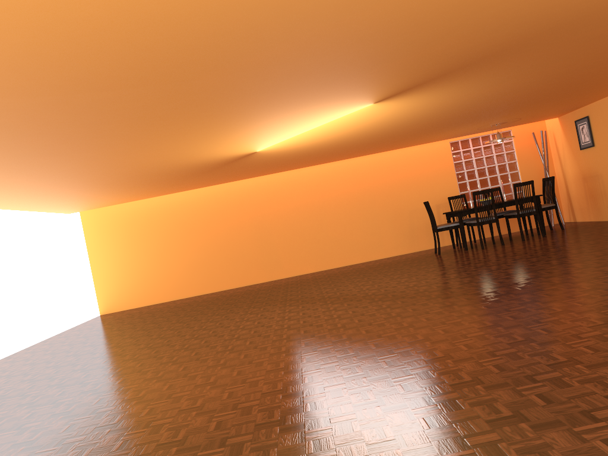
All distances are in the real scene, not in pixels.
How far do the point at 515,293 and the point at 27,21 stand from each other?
3453 millimetres

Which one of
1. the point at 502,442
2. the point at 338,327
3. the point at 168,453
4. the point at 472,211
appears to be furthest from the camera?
the point at 472,211

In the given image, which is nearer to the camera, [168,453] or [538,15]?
[168,453]

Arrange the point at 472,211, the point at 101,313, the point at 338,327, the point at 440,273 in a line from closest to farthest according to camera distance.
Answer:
the point at 338,327 → the point at 440,273 → the point at 472,211 → the point at 101,313

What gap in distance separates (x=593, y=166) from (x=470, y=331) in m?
6.00

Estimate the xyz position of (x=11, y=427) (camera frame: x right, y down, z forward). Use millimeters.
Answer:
(-1629, 1113, 2933)

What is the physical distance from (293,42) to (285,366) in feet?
5.91

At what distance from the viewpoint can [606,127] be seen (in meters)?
7.31

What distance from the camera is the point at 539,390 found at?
6.53 ft

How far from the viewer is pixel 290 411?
2.30 m

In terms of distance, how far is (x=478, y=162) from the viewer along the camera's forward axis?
8.92m

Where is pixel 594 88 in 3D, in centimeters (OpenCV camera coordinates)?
(341, -164, 618)

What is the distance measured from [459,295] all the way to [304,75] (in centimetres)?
214

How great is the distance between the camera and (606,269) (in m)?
4.09

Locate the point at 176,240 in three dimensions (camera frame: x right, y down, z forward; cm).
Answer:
(-213, 20, 882)

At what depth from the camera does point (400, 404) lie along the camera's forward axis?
213cm

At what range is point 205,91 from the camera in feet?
10.6

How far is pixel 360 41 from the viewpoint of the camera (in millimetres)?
2873

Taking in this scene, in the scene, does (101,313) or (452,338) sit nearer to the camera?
(452,338)

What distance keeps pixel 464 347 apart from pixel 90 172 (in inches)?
156

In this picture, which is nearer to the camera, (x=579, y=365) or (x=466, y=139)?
(x=579, y=365)

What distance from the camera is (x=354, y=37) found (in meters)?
2.79

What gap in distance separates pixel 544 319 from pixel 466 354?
67 cm
